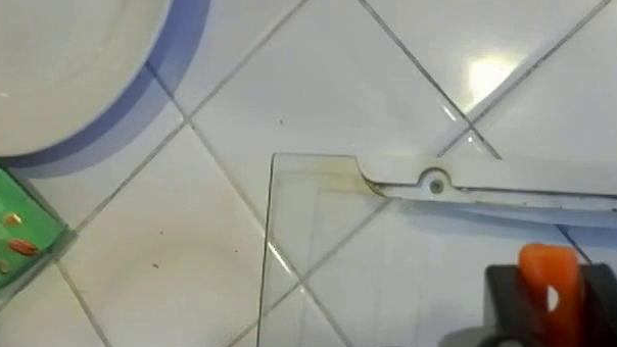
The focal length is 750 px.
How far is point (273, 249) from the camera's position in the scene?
37.9 centimetres

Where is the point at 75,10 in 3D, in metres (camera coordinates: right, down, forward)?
(-0.127, -0.089, 0.446)

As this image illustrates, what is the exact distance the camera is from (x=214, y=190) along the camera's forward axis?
400mm

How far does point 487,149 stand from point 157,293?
0.618ft

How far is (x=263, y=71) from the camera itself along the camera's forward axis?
1.310ft

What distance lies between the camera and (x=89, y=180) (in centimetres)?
43.6

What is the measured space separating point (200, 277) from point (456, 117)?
0.154 metres

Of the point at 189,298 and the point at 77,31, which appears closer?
the point at 189,298

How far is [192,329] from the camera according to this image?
1.285 feet

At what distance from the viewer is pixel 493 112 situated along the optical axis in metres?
0.341

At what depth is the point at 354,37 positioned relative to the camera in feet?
1.245

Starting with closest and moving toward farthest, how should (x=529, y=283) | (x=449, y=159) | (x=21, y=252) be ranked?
(x=529, y=283) < (x=449, y=159) < (x=21, y=252)

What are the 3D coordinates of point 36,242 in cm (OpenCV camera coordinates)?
(-14.4, 3.8, 42.6)

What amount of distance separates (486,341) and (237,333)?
0.267m

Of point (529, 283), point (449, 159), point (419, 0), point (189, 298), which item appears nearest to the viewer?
point (529, 283)

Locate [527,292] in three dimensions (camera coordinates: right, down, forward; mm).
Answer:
(45, 25, 149)

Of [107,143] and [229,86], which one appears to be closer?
[229,86]

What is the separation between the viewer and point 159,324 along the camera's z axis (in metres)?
0.401

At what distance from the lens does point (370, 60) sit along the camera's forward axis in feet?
1.227

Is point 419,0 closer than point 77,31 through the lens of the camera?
Yes

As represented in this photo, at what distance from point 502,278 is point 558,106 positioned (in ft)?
0.636

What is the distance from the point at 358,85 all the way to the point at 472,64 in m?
0.058

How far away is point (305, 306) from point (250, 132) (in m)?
0.096
